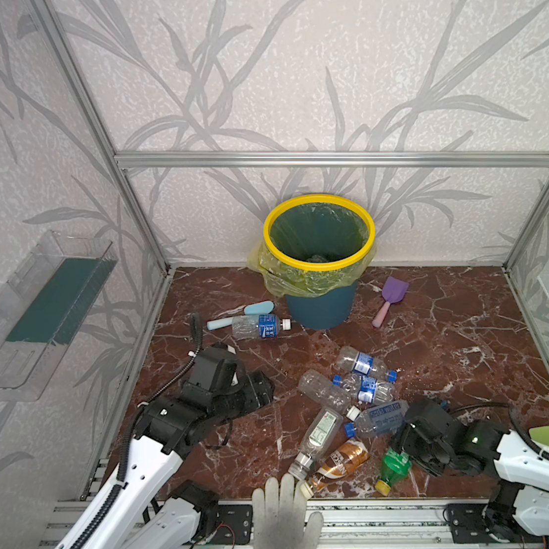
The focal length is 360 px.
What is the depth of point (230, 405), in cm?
62.3
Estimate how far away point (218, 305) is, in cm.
113.9
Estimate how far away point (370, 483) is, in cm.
80.5
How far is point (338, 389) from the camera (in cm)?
91.3
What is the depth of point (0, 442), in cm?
65.0
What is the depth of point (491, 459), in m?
0.563
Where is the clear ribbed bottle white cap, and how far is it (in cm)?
(309, 381), 90.2 cm
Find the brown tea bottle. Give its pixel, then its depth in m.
(351, 455), 0.790 m
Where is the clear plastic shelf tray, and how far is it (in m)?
(11, 352), 0.644 m
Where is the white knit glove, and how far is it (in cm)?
(283, 534), 73.6 cm
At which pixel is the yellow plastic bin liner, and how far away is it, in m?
(296, 260), 0.825 m
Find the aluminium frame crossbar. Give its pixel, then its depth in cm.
(122, 159), 96.1 cm
